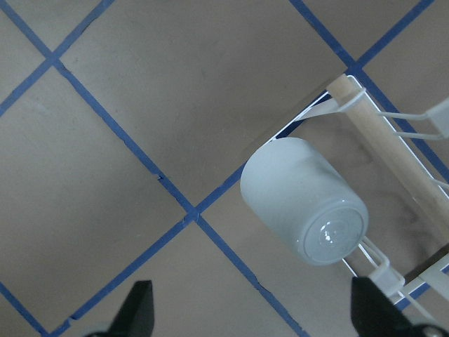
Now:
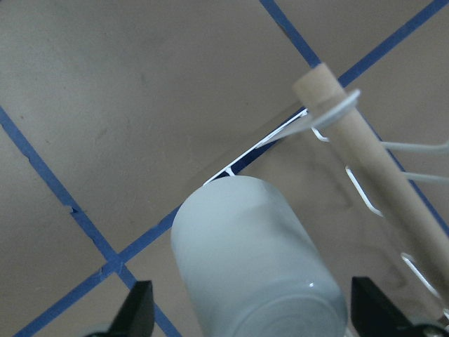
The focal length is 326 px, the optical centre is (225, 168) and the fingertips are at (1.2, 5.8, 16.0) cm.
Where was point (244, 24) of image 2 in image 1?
[279, 23]
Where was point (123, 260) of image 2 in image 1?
[199, 212]
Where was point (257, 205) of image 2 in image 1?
[304, 157]
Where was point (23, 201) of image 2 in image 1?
[123, 173]
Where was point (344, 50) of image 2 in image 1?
[361, 36]
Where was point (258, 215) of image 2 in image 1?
[305, 164]
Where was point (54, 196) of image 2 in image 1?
[145, 168]
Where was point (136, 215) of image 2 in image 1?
[206, 178]
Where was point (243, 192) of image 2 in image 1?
[292, 150]
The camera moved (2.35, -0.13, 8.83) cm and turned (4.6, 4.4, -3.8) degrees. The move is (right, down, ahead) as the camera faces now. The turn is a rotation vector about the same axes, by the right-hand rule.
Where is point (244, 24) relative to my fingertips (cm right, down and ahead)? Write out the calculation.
In image 1: (279, 23)
Lens distortion: small
Without the rotation = (279, 23) rotated by (-4.6, -4.4, 3.8) degrees = (261, 58)
Shift in y = 58 - 24 = 34 px
Pixels from centre = 58 - 168 = -110 px
Depth = (focal length * move down - pixels from centre * move ahead) / shift = (326 * (-0.13) - (-110) * 8.83) / 34 = (-42.38 - (-971.3)) / 34 = 928.92 / 34 = 27.3 cm
Right of the camera = (x - centre x) * depth / focal length = (244 - 225) * 27.3 / 326 = 1.6 cm
Down from the camera = (y - centre y) * depth / focal length = (24 - 168) * 27.3 / 326 = -12.1 cm
From the fingertips = (right, down, depth) - fingertips = (1.6, -12.1, 27.3) - (1.2, 5.8, 16.0) = (0.4, -17.9, 11.3) cm
Between the fingers? no
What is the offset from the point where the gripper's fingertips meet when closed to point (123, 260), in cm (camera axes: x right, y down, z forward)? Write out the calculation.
In image 1: (199, 212)
Lens distortion: small
Without the rotation = (199, 212) rotated by (-4.6, -4.4, 3.8) degrees = (169, 237)
Shift in x = 169 - 123 = 46 px
Pixels from centre = 169 - 225 = -56 px
Depth = (focal length * move right - pixels from centre * move ahead) / shift = (326 * 2.35 - (-56) * 8.83) / 46 = (766.1 - (-494.48)) / 46 = 1260.58 / 46 = 27.4 cm
Right of the camera = (x - centre x) * depth / focal length = (123 - 225) * 27.4 / 326 = -8.6 cm
Down from the camera = (y - centre y) * depth / focal length = (260 - 168) * 27.4 / 326 = 7.7 cm
From the fingertips = (right, down, depth) - fingertips = (-8.6, 7.7, 27.4) - (1.2, 5.8, 16.0) = (-9.8, 1.9, 11.4) cm
Between the fingers? no
